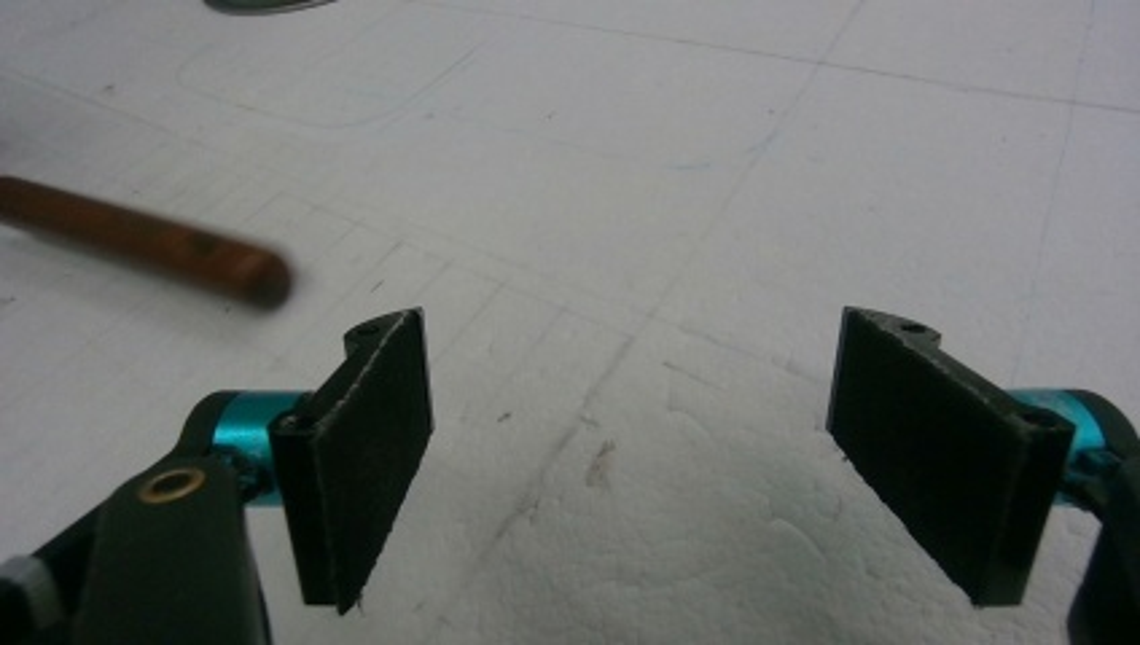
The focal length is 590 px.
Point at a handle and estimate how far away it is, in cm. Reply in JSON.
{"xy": [146, 243], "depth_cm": 17.3}
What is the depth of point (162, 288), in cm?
17.7
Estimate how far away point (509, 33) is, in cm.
24.8
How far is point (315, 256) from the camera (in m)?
0.175
